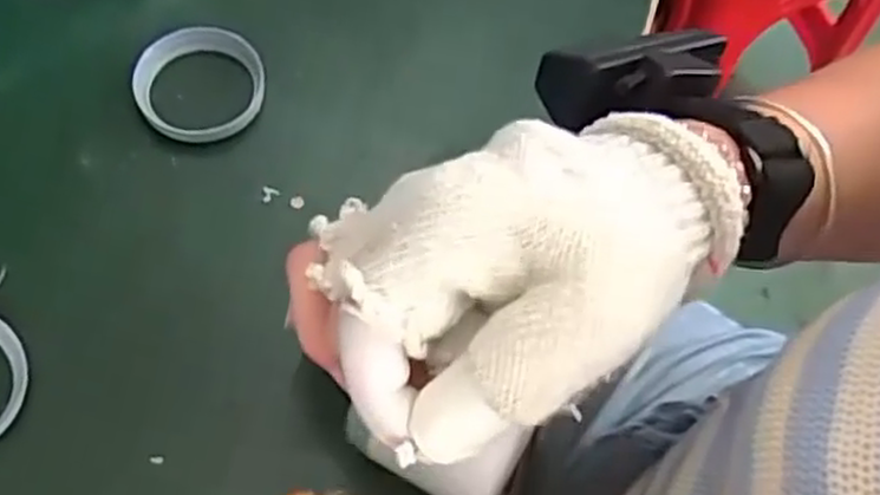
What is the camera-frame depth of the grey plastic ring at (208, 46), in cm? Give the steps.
Edges: (130, 84), (265, 84)
Physical size across the view ≈ 6.2 cm
Apparent size = 265 - 130 = 135 px
Focal length ≈ 860 px
Depth = focal length · physical size / apparent size = 860 · 6.2 / 135 = 39.5 cm
